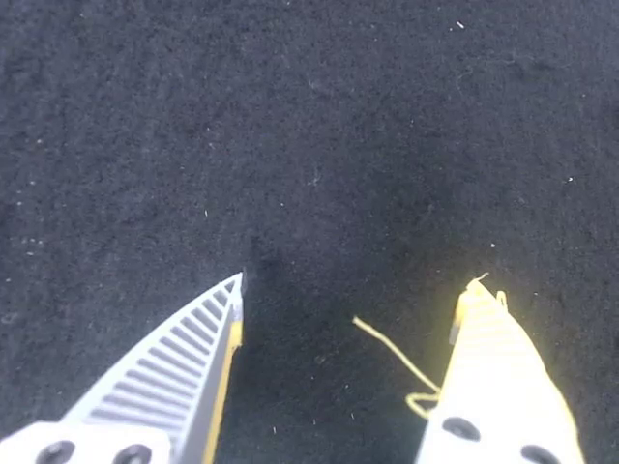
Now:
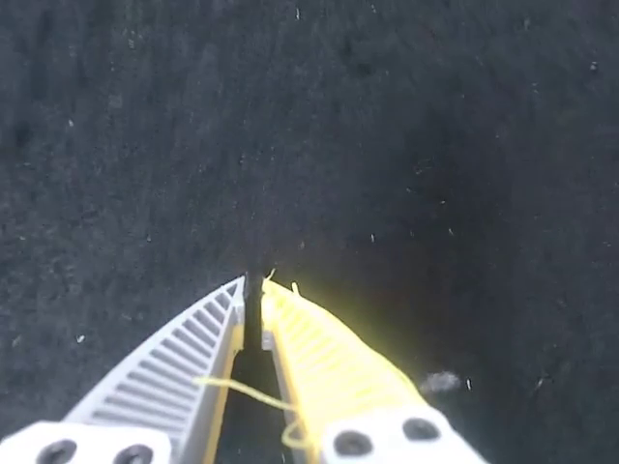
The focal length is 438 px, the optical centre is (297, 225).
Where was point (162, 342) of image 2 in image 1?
on the gripper
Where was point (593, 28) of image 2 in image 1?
[494, 207]
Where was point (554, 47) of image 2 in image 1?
[455, 228]
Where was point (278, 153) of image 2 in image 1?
hidden
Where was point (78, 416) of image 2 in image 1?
on the gripper
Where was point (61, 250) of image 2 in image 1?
out of view
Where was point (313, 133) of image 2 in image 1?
hidden
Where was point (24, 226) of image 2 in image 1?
out of view
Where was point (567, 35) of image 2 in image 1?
[468, 216]
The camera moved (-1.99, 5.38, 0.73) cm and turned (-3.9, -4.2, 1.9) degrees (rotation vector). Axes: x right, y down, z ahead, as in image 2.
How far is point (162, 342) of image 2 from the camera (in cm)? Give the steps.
Match in image 1: it moves with the camera, so can't triangulate
Depth by eye ≈ 10.1 cm
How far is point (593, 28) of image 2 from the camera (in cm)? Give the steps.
Match in image 1: (494, 207)
Lens distortion: small
Corrected for the turn = (494, 207) rotated by (3.9, 4.2, -1.9) degrees = (534, 168)
Parallax in y = 168 - 28 = 140 px
Pixels from centre = 168 - 225 = -57 px
Depth = (focal length × move down - pixels from centre × move ahead) / parallax = (438 × 5.38 - (-57) × 0.73) / 140 = (2356.44 - (-41.61)) / 140 = 2398.05 / 140 = 17.1 cm
